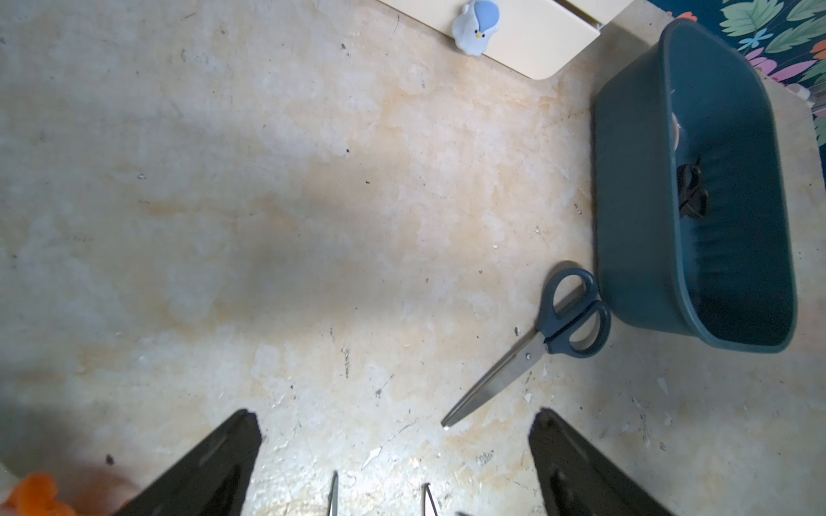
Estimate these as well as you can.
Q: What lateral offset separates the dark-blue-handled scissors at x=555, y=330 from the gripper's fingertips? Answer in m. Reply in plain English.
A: The side offset from the fingertips to the dark-blue-handled scissors at x=555, y=330 works out to 0.117 m right.
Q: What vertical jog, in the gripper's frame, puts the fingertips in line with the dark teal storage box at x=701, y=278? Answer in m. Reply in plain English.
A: The TCP, moving up or down in the end effector's frame to center on the dark teal storage box at x=701, y=278, needs to go 0.053 m down.
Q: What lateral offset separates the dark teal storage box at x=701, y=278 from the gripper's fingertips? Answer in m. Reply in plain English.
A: The side offset from the fingertips to the dark teal storage box at x=701, y=278 works out to 0.291 m right.
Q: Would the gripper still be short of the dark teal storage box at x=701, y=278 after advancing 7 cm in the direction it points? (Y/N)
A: Y
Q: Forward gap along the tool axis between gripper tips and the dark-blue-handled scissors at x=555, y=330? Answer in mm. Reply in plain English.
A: Looking down the gripper's axis, the fingertips are behind the dark-blue-handled scissors at x=555, y=330 by 110 mm.
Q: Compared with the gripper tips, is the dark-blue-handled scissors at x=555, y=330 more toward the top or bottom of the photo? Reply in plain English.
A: The dark-blue-handled scissors at x=555, y=330 is closer to the top edge than the gripper tips.
